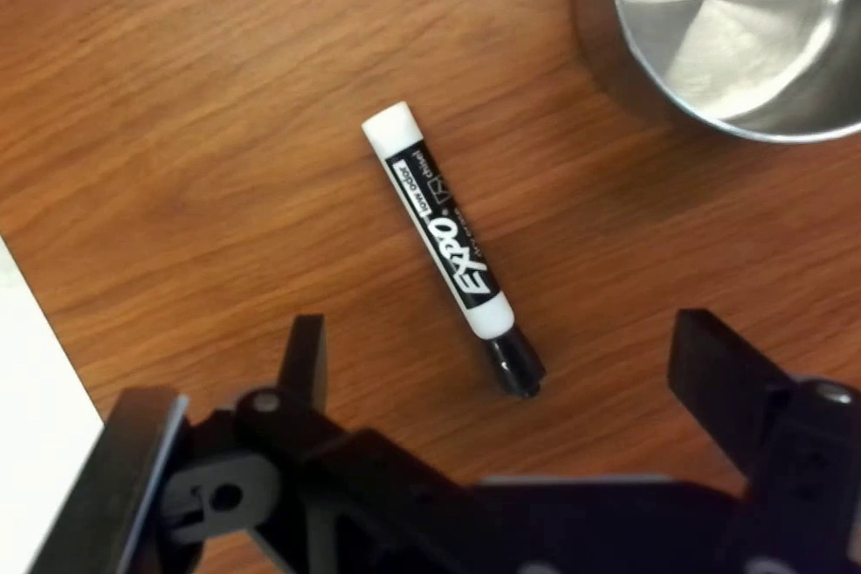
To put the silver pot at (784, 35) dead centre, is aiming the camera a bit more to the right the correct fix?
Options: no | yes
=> yes
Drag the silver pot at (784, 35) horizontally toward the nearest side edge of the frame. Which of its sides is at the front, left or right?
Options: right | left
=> right
